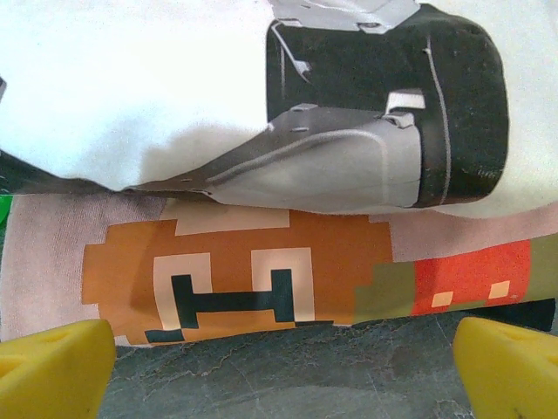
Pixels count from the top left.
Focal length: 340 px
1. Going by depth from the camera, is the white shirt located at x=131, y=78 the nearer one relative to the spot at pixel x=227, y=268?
yes
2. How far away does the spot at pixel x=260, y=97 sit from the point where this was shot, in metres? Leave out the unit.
0.085
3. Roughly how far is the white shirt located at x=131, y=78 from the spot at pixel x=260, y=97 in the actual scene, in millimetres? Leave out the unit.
38
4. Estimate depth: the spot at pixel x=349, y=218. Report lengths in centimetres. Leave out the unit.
11.5
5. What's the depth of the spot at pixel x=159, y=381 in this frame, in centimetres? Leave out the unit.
15.4
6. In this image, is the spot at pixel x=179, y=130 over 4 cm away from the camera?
yes
